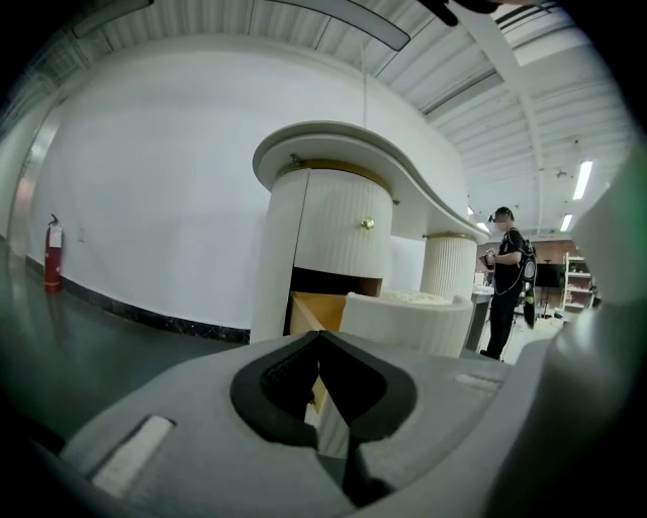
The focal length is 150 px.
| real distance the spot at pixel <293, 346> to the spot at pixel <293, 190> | 13 inches |
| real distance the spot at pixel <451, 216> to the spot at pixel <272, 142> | 25 inches |
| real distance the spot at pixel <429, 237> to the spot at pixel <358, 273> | 26 inches |
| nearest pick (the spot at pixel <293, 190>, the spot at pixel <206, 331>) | The spot at pixel <293, 190> |
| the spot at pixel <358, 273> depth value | 12 inches |
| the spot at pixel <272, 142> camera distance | 11 inches |
